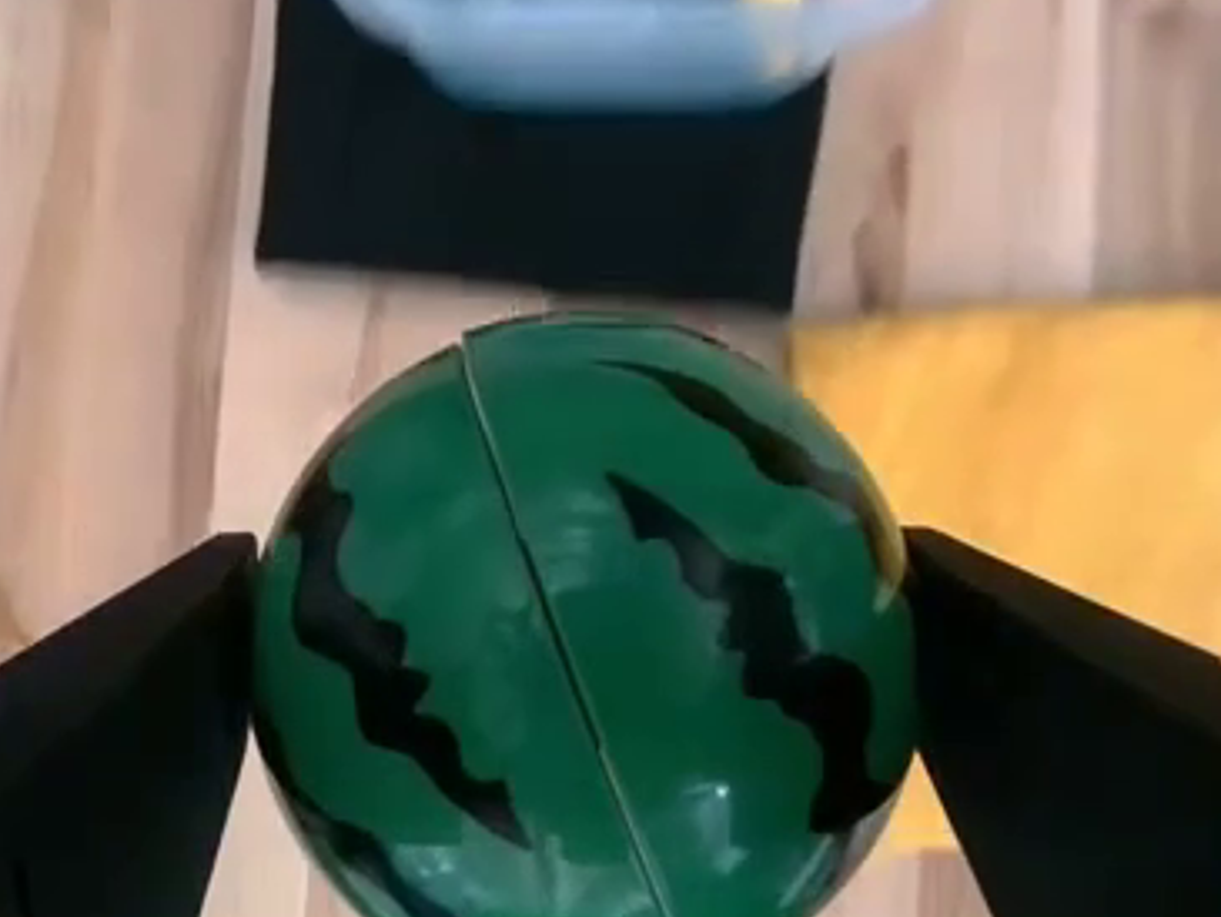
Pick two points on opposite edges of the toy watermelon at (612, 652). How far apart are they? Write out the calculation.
Actual size: about 5.3 cm
Edge pixels: (252, 652), (914, 652)
Size in the image = 914 - 252 = 662 px
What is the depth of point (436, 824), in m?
0.080
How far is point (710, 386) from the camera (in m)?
0.090
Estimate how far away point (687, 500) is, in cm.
8.3
